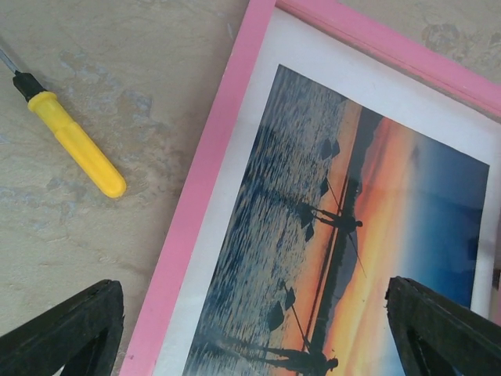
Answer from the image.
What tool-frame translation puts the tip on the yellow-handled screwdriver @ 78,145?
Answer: Left 4.6 in, up 0.5 in, forward 4.7 in.
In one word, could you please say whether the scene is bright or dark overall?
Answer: Bright
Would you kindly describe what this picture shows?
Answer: A pink-framed picture of boats on water at sunset lies on a worn grey surface beside a tool with a yellow handle, with dark gripper fingers at the lower edges.
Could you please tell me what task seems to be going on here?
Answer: Possibly handling a framed picture
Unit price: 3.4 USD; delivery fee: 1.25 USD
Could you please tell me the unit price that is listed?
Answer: The unit price is 3.4 USD.
